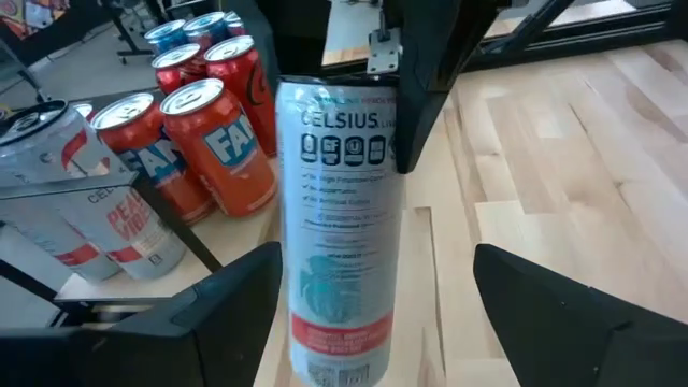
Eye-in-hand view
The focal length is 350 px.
The silver-and-blue can seen at (166,37) stays put; to reach it, must the silver can seen at (54,151) move farther from the camera or closer to it? -> farther
left or right: which way does the silver can seen at (54,151) go to reach the red Coke can seen at (180,63)? -> right
Toward the red Coke can seen at (180,63), does the silver can seen at (54,151) need to move up or down in the image? -> up
To drag the silver can seen at (54,151) across to the silver-and-blue can seen at (166,37), does it go up or down in the image? -> up
Which way does the silver can seen at (54,151) need to move relative to the camera to reach the red Coke can seen at (180,63), farther or closer? -> farther
